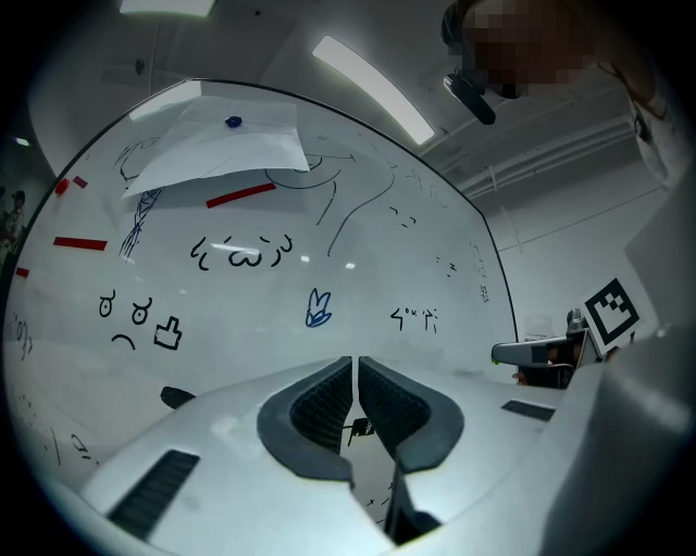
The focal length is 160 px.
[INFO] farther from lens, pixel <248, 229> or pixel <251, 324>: pixel <248, 229>
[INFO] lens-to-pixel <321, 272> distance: 6.6 inches
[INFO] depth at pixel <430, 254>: 10.6 inches
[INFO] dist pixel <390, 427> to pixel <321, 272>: 5.5 inches
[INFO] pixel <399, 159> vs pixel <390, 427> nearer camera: pixel <390, 427>
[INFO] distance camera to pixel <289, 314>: 5.5 inches
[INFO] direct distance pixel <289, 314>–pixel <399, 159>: 17.8 inches
